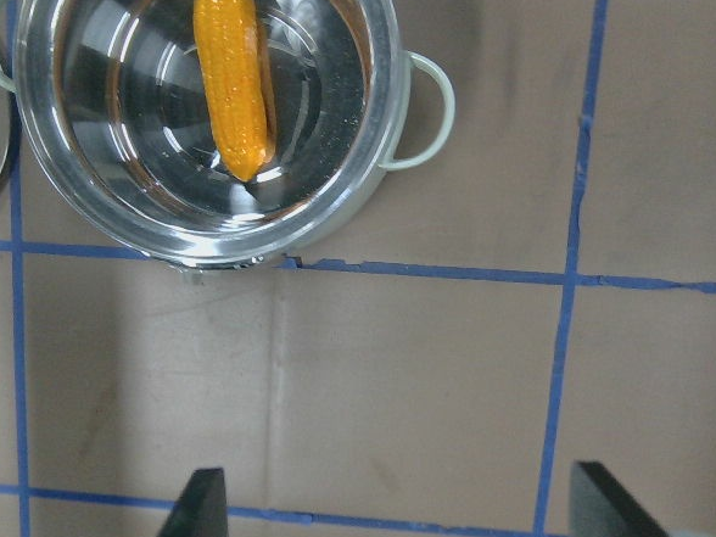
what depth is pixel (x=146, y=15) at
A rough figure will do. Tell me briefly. Somewhere near 409 mm.
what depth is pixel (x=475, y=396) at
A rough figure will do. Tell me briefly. Somewhere near 492 mm.
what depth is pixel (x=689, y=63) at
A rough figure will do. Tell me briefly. Somewhere near 441 mm.
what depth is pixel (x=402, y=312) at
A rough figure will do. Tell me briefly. Somewhere near 486 mm.
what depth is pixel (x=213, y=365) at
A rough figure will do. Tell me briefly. Somewhere near 505 mm.
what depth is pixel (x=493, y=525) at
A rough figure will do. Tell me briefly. Somewhere near 507 mm.
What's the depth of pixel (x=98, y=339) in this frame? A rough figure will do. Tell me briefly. Somewhere near 509 mm.
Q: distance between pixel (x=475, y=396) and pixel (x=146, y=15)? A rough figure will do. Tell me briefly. ~401 mm
